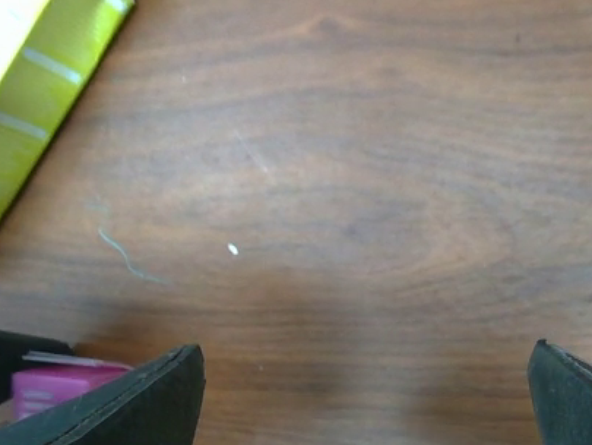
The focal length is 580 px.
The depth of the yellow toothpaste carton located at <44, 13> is 22.7 cm.
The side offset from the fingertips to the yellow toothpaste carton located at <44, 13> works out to 12.9 cm left.
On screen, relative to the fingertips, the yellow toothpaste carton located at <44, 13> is higher.
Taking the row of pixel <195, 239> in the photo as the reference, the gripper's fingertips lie below it.
